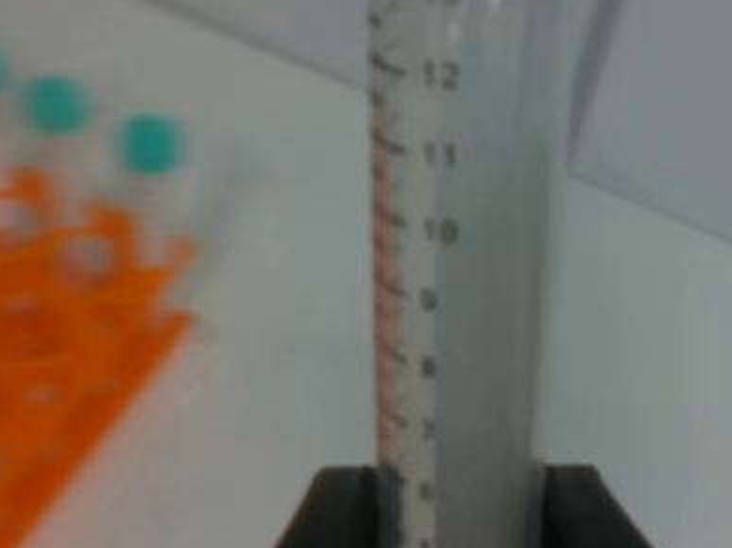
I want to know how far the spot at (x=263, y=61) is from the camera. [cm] Approx. 64.1 cm
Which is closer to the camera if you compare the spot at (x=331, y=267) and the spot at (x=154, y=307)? The spot at (x=154, y=307)
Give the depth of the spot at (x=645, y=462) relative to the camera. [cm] Approx. 50.7 cm
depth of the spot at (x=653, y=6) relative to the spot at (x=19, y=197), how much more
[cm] Approx. 7.3 cm
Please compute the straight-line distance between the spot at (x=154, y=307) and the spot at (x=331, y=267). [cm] Approx. 10.8 cm
